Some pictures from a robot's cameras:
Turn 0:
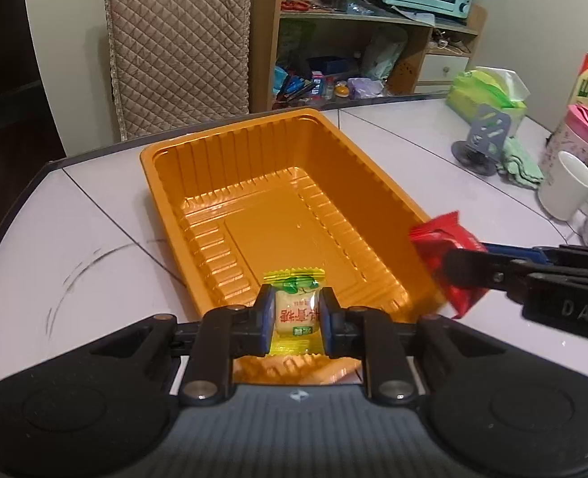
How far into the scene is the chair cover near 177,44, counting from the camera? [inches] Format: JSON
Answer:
{"estimate_in": 32.2}
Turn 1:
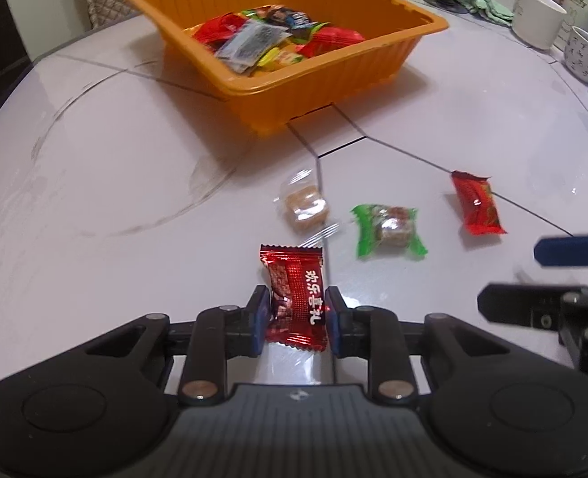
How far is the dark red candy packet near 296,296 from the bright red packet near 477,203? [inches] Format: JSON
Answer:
{"estimate_in": 5.0}
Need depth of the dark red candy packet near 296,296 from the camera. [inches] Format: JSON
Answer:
{"estimate_in": 6.4}
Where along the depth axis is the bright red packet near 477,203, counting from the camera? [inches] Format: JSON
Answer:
{"estimate_in": 7.5}
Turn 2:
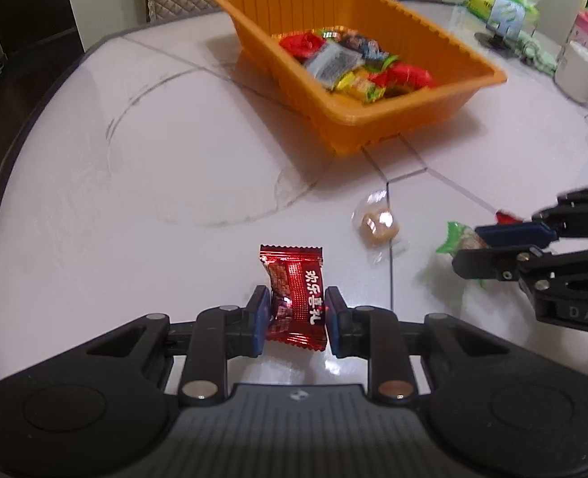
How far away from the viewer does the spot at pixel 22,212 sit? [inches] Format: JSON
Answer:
{"estimate_in": 8.9}
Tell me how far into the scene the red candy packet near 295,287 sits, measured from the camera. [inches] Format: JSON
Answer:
{"estimate_in": 6.4}
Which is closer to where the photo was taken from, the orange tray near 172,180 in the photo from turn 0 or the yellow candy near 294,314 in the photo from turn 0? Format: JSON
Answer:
{"estimate": "yellow candy"}
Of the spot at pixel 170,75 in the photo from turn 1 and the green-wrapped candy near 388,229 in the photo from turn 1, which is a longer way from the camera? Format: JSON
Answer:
{"estimate": "spot at pixel 170,75 in the photo from turn 1"}
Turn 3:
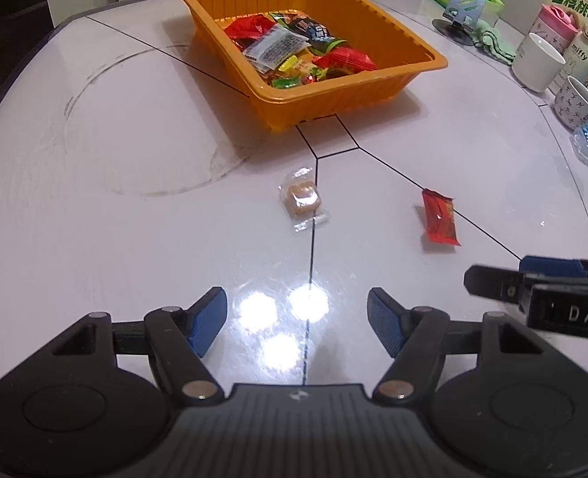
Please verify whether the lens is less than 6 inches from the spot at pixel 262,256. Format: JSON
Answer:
{"estimate": false}
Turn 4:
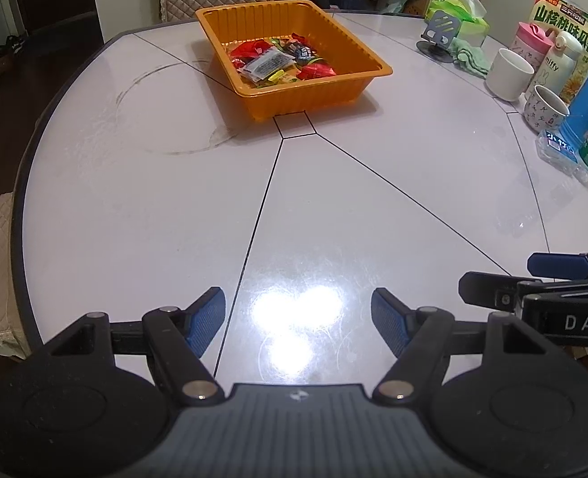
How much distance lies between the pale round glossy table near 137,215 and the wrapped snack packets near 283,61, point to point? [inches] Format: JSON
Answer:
{"estimate_in": 12.3}
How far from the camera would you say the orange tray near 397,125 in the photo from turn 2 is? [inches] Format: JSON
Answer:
{"estimate_in": 10.5}
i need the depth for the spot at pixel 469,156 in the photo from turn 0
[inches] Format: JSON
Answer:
{"estimate_in": 19.1}
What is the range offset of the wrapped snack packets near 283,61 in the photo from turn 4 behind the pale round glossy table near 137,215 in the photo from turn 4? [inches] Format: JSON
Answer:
{"estimate_in": 5.0}
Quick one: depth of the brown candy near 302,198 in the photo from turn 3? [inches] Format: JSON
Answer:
{"estimate_in": 9.6}
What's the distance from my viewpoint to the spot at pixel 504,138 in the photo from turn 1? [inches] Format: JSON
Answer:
{"estimate_in": 9.9}
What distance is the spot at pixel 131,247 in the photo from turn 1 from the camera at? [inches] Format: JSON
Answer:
{"estimate_in": 7.6}
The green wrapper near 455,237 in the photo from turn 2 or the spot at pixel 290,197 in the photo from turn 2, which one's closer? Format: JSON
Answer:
{"estimate": "green wrapper near 455,237 in the photo from turn 2"}
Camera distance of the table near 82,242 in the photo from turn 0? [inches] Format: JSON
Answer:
{"estimate_in": 12.3}
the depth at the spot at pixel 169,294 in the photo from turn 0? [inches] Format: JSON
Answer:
{"estimate_in": 11.6}
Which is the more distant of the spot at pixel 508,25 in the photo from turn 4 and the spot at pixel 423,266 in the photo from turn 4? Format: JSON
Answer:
{"estimate": "spot at pixel 508,25 in the photo from turn 4"}
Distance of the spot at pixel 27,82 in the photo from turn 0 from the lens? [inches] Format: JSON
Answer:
{"estimate_in": 72.4}
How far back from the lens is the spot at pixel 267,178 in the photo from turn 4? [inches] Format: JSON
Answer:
{"estimate_in": 14.6}
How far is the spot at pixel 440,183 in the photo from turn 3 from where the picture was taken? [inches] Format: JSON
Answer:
{"estimate_in": 11.6}
